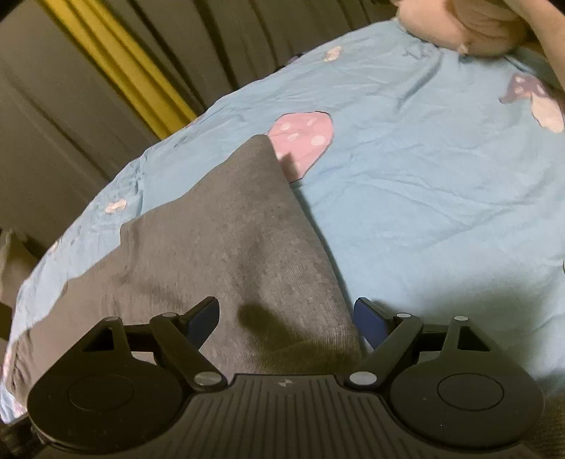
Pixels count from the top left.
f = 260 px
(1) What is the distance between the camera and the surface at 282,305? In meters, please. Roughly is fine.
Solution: I'd say 0.17 meters.
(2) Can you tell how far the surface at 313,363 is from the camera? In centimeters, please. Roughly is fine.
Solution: Estimated at 13 centimeters.
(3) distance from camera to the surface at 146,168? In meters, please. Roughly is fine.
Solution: Somewhere near 0.51 meters.
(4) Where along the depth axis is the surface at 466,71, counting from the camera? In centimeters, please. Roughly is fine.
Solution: That's 24 centimeters.
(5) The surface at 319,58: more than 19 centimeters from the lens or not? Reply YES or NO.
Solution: YES
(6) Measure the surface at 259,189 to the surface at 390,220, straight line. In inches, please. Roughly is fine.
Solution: Around 4 inches, point to point.
